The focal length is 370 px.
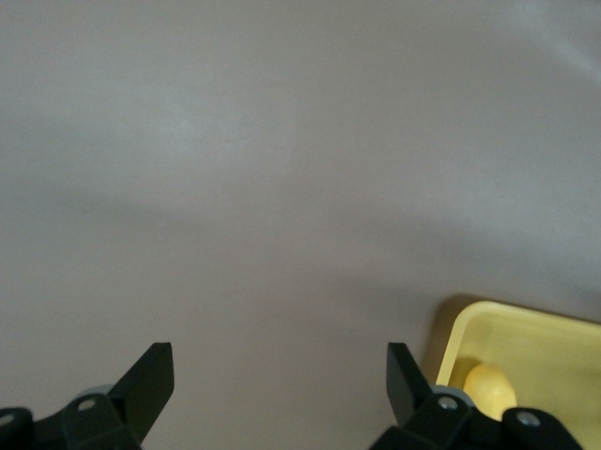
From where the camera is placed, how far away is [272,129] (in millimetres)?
441

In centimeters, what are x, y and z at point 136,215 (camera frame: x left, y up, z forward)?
(21.4, 1.8, 46.5)

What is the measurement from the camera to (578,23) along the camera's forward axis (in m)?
0.40

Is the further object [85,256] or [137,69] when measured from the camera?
[85,256]

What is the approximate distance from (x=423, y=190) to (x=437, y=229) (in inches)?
1.99

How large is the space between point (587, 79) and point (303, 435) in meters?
0.56

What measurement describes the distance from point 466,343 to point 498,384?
0.06 m

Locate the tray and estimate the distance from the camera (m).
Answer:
[550,342], 0.453 m

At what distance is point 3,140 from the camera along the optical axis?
0.46 metres

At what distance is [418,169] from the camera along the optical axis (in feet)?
1.43

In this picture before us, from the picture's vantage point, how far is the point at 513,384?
46.2 cm

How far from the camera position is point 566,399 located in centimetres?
46.2

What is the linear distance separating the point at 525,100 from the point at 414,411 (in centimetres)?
43.0

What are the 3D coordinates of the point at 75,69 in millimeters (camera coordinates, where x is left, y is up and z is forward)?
(282, 197, 446)

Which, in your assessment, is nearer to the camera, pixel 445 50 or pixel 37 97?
pixel 445 50

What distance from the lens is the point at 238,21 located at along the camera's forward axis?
42.7 centimetres

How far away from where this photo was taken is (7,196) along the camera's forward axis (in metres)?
0.47

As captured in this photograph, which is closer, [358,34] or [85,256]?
[358,34]

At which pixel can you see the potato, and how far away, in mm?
(491, 385), 424 mm
